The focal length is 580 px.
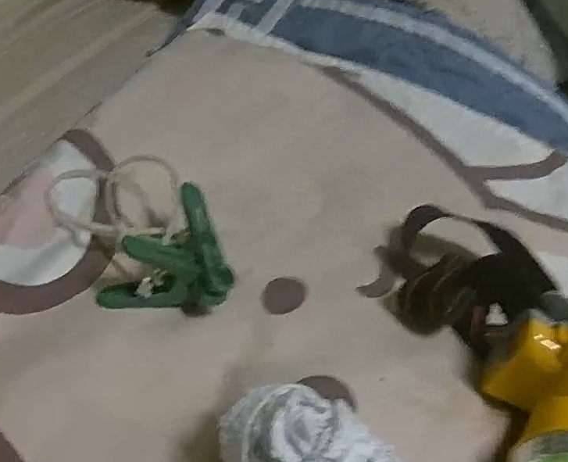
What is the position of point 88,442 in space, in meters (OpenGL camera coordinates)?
(-0.061, -0.065, -0.166)

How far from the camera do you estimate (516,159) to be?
35.5 centimetres

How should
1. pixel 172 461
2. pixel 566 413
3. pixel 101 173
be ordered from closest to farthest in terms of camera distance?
1. pixel 172 461
2. pixel 566 413
3. pixel 101 173

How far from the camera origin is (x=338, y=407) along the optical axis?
0.159 m

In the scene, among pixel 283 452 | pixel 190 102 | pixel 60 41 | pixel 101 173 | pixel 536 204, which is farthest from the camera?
pixel 60 41

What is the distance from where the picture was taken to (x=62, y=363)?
18.4cm

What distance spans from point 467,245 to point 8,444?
0.730ft

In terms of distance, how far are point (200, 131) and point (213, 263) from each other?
0.096 m

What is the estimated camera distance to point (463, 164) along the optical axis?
338 millimetres

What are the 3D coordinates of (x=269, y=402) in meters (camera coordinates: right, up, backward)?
(-0.004, -0.048, -0.158)

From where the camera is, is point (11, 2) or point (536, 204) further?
point (11, 2)

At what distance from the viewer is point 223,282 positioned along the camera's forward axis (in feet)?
0.727

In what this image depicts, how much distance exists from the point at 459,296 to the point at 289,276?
7.4 centimetres

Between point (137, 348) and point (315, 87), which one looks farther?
point (315, 87)

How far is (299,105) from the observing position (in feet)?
1.109

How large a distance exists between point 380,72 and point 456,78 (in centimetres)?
5.8

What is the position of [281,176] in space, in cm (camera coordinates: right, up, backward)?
(-0.1, 2.8, -29.3)

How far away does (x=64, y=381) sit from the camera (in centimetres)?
17.9

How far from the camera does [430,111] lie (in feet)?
1.207

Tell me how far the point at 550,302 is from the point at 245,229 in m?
0.136

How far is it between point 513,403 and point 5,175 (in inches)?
10.75

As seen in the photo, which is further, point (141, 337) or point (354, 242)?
point (354, 242)

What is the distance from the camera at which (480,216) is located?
313mm
